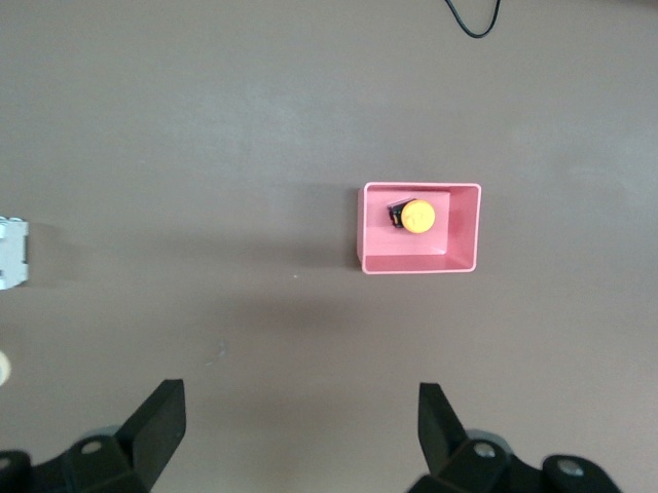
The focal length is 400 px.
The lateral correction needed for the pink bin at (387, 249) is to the right.
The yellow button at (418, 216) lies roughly 33.0 centimetres from the fingertips.
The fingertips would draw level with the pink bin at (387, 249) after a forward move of 38.6 centimetres.
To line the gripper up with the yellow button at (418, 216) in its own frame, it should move 11.4 centimetres right and 6.2 centimetres up.
